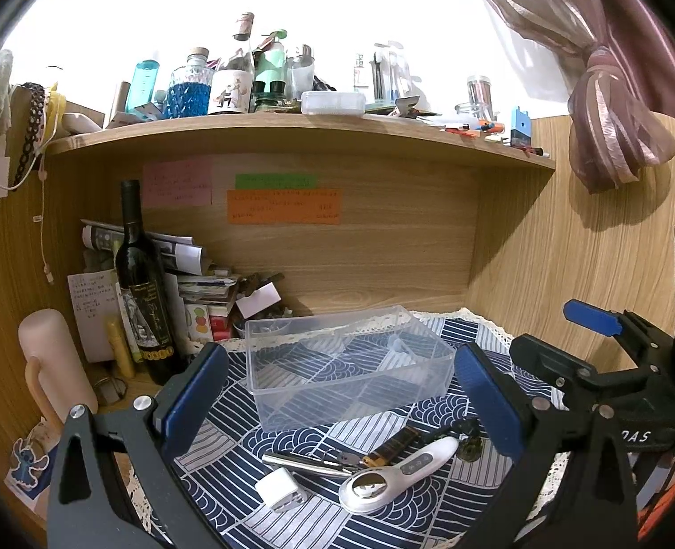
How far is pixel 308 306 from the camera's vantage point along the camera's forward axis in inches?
21.11

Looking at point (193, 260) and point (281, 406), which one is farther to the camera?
point (193, 260)

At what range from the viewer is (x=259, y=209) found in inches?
18.18

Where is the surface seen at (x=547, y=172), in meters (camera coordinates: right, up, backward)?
(0.353, 0.169, -0.335)

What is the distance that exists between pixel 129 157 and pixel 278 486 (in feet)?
1.818

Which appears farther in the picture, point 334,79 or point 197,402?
point 334,79

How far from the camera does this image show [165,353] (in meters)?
0.313

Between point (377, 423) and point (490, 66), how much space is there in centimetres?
72.4

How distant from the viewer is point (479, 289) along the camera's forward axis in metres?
0.553

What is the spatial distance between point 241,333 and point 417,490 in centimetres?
34.7

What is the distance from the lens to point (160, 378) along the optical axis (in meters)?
0.319

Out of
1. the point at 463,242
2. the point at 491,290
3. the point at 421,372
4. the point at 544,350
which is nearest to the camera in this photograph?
the point at 544,350

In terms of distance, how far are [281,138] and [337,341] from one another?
335 millimetres

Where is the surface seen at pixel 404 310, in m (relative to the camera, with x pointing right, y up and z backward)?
(0.110, -0.059, -0.436)

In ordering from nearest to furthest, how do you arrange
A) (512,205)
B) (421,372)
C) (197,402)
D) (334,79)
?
(197,402) → (421,372) → (334,79) → (512,205)

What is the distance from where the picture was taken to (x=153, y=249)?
29.8cm

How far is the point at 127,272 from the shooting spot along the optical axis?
10.52 inches

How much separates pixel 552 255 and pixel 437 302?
11.53 inches

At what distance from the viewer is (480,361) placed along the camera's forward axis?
0.092 m

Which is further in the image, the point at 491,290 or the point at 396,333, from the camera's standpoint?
the point at 491,290

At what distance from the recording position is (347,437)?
0.273 metres

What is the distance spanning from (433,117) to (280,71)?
0.237 meters

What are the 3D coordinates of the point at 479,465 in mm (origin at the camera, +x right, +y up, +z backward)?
(154, -211, -215)
